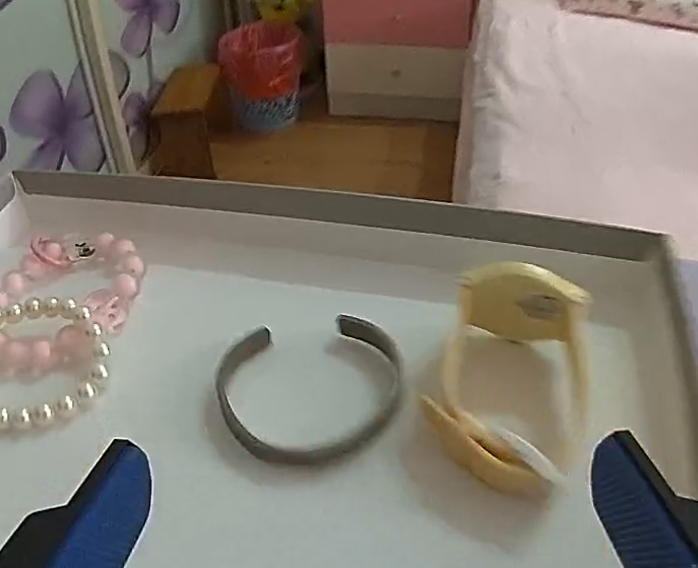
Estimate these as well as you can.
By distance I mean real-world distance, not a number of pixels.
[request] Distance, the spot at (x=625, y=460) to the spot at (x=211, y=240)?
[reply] 23 cm
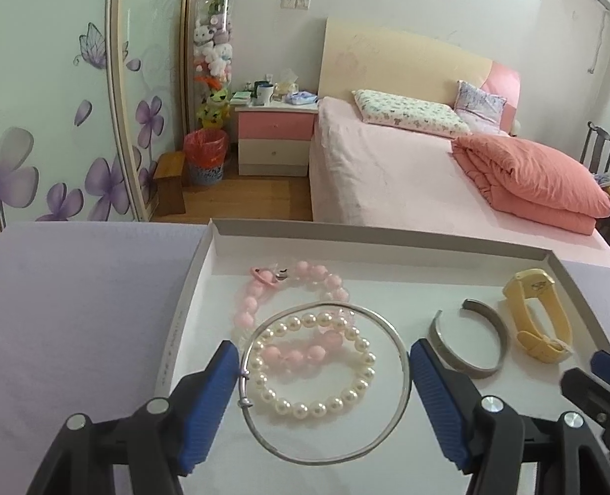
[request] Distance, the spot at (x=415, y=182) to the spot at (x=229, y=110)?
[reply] 124 cm
